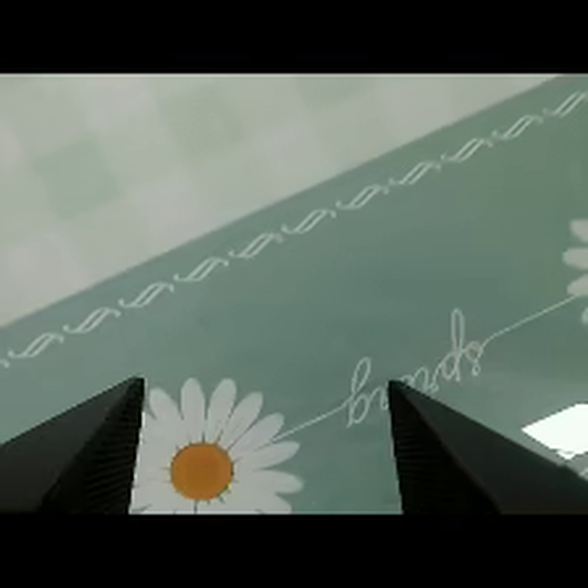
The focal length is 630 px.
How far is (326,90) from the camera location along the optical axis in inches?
14.13

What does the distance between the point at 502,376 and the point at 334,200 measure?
0.153m

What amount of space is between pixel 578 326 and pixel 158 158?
276 millimetres

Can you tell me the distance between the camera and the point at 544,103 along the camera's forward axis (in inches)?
14.87

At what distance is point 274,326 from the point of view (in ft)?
1.218

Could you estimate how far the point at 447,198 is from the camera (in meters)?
0.375

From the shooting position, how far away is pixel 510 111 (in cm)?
37.5

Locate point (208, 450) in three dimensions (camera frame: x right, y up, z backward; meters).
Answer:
(-0.039, -0.087, -0.377)

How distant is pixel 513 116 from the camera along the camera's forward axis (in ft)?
1.233

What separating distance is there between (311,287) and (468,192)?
110 mm

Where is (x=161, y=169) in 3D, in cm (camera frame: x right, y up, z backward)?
(-6.3, 7.5, -35.2)

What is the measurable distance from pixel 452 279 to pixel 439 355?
0.155 feet

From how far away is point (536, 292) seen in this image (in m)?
0.390

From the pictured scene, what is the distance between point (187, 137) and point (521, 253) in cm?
21.1

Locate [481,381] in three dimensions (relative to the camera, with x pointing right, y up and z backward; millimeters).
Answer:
(129, -48, -392)

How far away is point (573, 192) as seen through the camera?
386 mm

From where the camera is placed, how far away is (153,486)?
0.376 m

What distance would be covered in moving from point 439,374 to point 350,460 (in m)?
0.076
